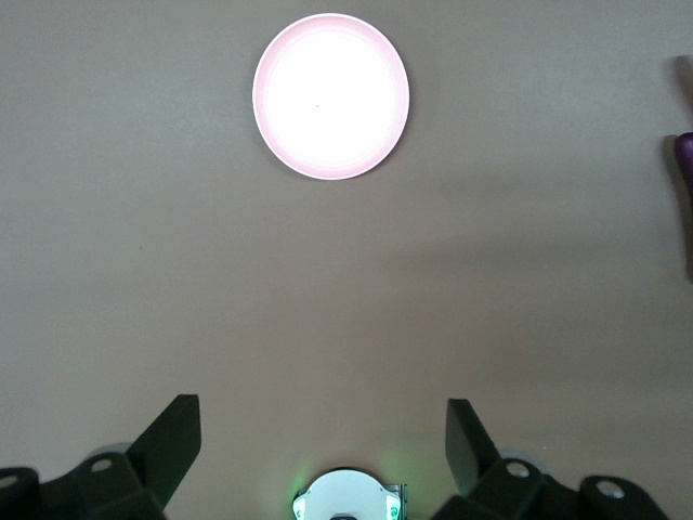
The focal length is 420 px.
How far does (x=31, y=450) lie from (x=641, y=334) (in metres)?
1.02

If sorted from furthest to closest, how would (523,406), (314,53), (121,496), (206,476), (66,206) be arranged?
(206,476)
(523,406)
(66,206)
(314,53)
(121,496)

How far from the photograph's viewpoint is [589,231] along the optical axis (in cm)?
60.1

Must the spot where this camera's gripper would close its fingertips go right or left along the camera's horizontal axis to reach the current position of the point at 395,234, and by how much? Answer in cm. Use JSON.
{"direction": "right", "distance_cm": 7.6}

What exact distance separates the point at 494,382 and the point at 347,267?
1.003ft

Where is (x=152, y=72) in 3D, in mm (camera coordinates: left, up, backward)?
(259, 252, -544)

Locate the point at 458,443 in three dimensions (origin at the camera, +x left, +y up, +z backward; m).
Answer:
(-0.035, -0.058, -0.135)

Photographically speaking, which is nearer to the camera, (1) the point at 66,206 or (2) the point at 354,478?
(1) the point at 66,206

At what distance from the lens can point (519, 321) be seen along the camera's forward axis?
2.105 ft

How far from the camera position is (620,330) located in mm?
645

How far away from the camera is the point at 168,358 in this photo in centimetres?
66.3

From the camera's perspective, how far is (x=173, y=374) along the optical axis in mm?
672

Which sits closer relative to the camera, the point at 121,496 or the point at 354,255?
the point at 121,496

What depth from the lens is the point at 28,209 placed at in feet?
1.96

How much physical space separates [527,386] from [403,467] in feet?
0.83

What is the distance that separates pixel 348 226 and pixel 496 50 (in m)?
0.30

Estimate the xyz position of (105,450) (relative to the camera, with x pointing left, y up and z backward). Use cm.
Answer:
(42.1, -31.9, -71.6)

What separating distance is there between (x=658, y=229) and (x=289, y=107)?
548 millimetres

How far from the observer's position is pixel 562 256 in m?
0.61

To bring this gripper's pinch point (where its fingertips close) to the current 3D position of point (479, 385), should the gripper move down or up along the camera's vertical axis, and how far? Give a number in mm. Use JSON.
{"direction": "down", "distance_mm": 132}

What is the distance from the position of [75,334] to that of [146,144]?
0.32 m

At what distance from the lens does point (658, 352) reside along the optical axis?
0.65 m

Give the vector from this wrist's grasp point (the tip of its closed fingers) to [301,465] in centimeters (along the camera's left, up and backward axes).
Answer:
(7.3, -28.4, -55.6)

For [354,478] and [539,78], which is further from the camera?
[354,478]

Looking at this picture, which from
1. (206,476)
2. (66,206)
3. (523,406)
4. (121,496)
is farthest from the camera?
(206,476)

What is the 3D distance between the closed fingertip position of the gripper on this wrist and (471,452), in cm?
6.5

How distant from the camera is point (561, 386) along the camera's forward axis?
0.67m
